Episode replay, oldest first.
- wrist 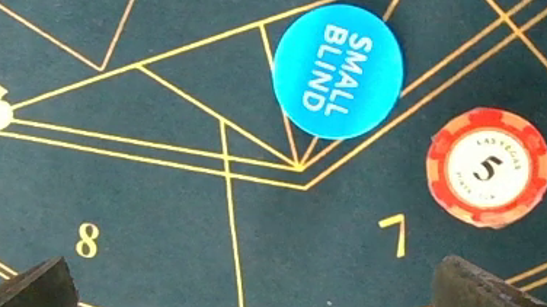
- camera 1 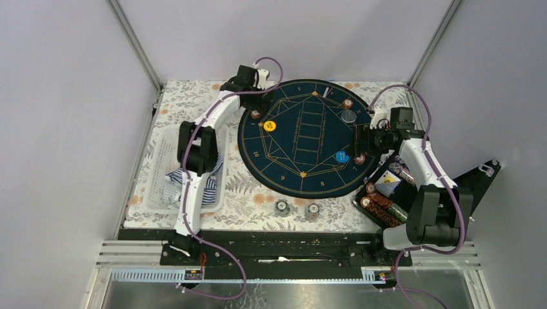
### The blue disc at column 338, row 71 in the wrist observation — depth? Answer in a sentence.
The distance from the camera to the blue disc at column 338, row 71 in the wrist observation is 0.237 metres.

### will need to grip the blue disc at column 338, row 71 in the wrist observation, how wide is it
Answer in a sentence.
To grasp the blue disc at column 338, row 71 in the wrist observation, the gripper must open about 0.050 metres.

